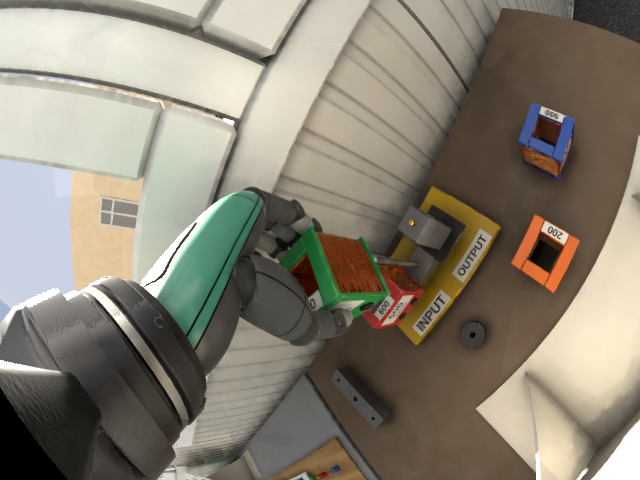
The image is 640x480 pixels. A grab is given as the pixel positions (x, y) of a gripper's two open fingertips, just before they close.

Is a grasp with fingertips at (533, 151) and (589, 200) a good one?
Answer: No

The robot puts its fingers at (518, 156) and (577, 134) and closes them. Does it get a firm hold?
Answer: Yes

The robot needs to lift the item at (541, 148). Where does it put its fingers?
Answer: [[517, 154], [575, 130]]

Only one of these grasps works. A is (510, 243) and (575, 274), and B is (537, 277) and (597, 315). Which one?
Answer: A

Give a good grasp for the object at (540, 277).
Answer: [[516, 238], [572, 272]]

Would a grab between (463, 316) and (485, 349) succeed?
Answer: Yes

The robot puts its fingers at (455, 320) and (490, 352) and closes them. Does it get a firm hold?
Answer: Yes

